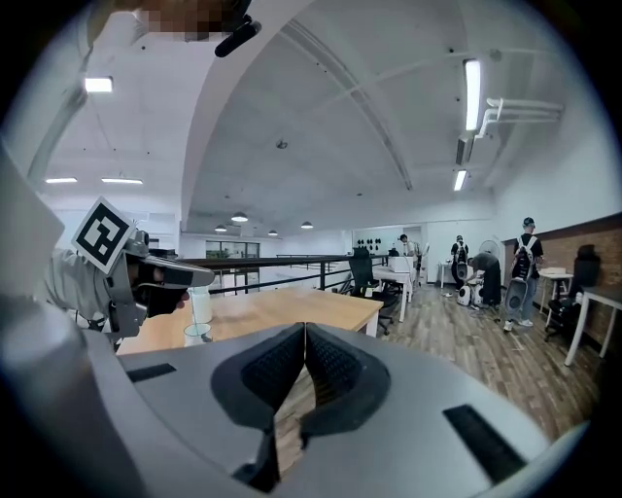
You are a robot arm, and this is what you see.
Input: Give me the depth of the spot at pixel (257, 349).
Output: The depth is 65 mm.
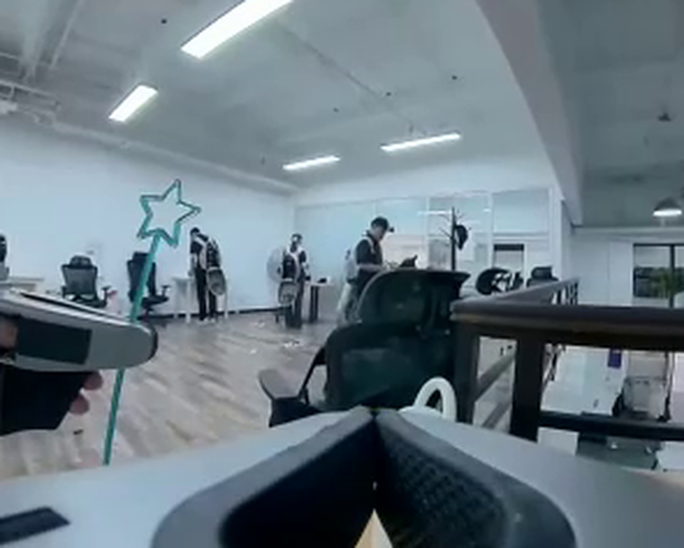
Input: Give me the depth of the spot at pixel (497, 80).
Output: The depth is 3625 mm.
